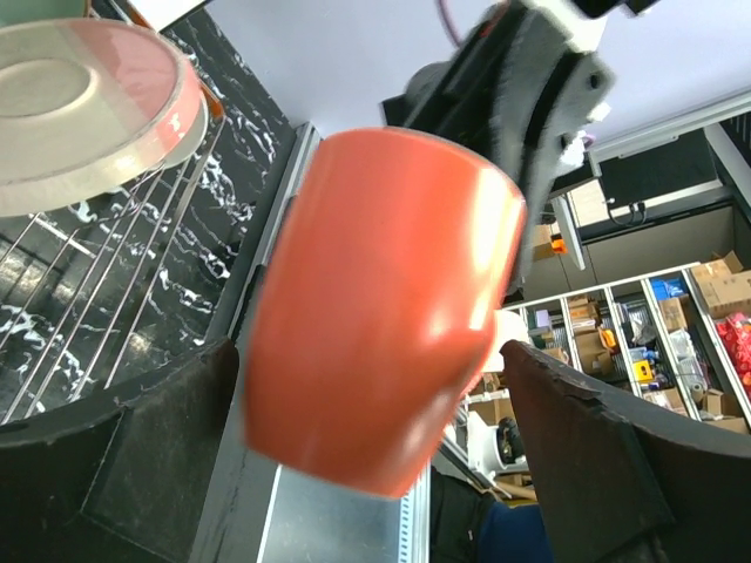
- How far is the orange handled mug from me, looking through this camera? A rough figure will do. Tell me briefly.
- I'd say 12 centimetres.
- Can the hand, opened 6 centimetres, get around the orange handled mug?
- No
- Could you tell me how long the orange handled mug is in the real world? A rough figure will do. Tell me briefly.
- It's about 10 centimetres long.
